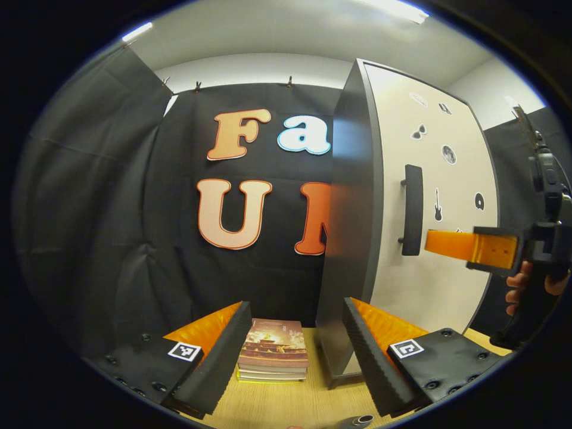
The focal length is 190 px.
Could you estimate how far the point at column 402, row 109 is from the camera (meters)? 0.261
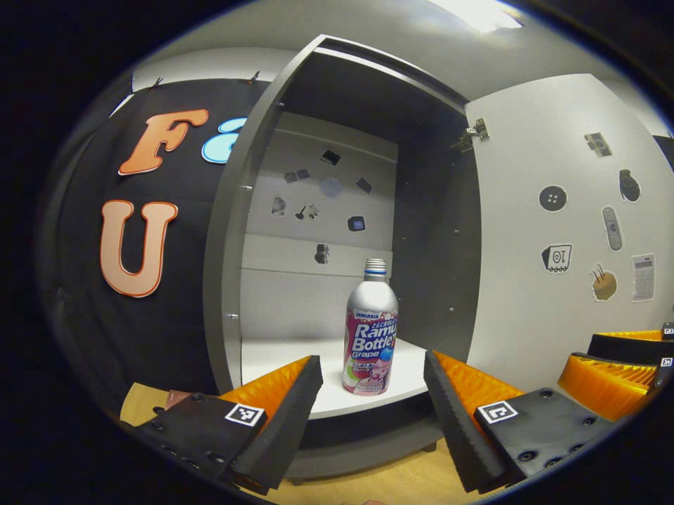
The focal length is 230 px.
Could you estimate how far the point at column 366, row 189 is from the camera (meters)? 0.549
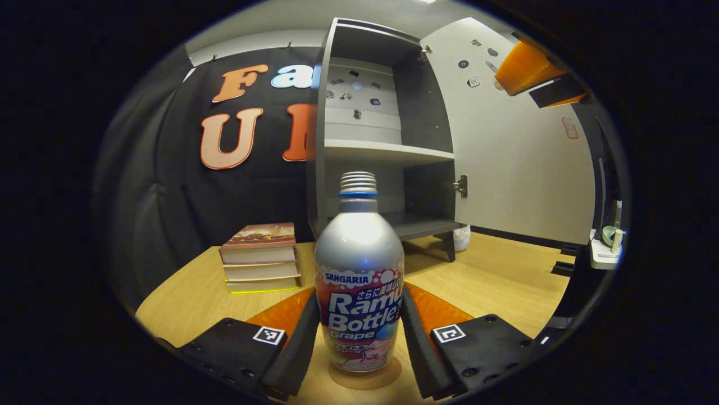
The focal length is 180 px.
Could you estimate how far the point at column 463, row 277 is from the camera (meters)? 0.359
